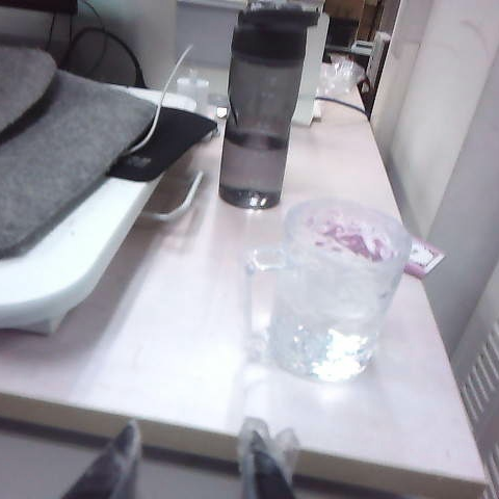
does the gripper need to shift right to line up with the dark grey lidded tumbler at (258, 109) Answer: Yes
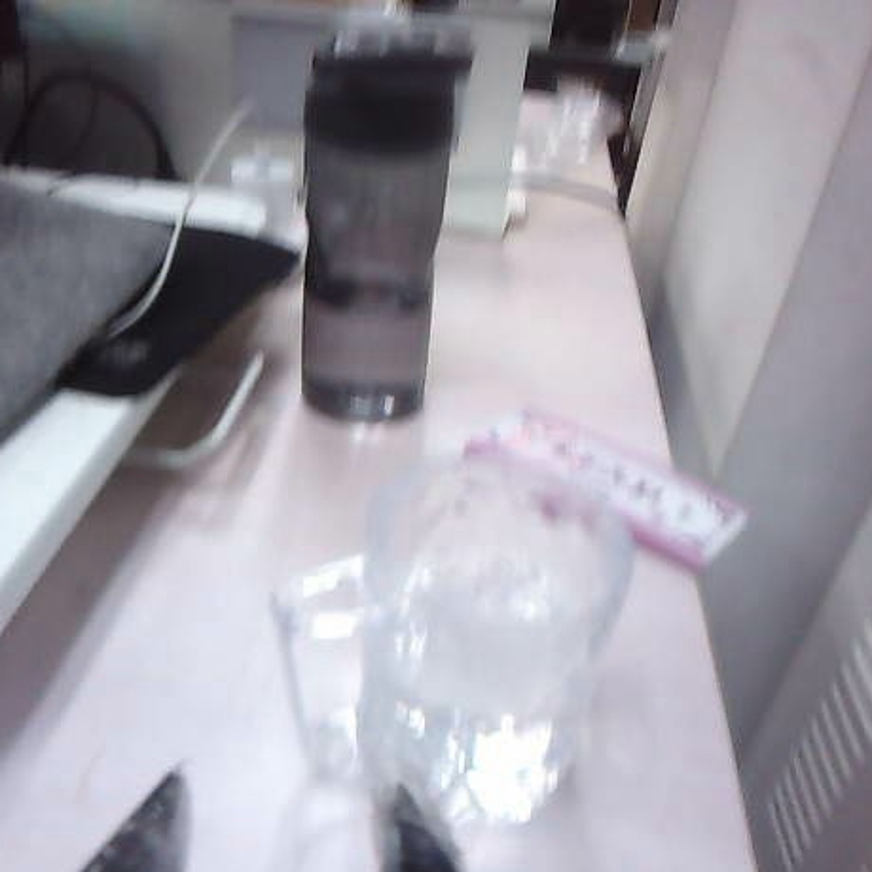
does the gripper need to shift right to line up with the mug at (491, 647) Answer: Yes
